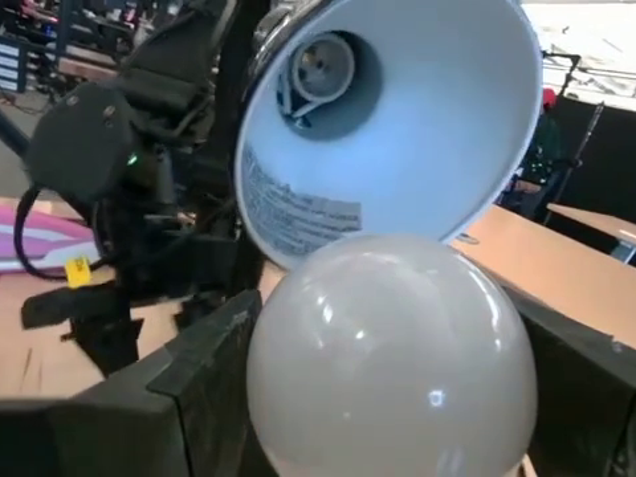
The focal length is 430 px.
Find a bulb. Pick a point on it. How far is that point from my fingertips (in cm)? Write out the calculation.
Where the fingertips would meet: pixel (372, 308), depth ≈ 10.9 cm
Bulb: pixel (394, 392), depth ≈ 7.5 cm
Ahead = object depth − fingertip depth = 7.5 − 10.9 = -3.4 cm
Right of the fingertips ≈ 0.1 cm
Down from the fingertips ≈ 0.9 cm
Distance = √(ahead² + right² + down²) = √((-3.4)² + 0.1² + 0.9²) = 3.5 cm
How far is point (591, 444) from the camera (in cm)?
6.7
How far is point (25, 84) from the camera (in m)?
1.738
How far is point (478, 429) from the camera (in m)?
0.075
